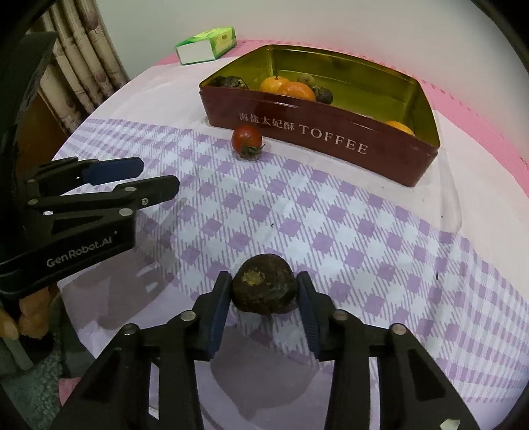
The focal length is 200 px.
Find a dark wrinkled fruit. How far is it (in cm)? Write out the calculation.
Pixel: (263, 287)
Opposite edges: (232, 284), (295, 284)
Span in pixels = 295 - 232 = 63 px
Actual span: about 3.5 cm
Depth = focal length * actual span / span in pixels = 200 * 3.5 / 63 = 11.1 cm
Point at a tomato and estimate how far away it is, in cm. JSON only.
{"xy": [247, 139], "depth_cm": 16.1}
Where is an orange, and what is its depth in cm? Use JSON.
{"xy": [298, 90], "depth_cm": 16.2}
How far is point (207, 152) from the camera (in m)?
0.187
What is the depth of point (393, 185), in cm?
15.2
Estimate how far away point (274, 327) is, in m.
0.116
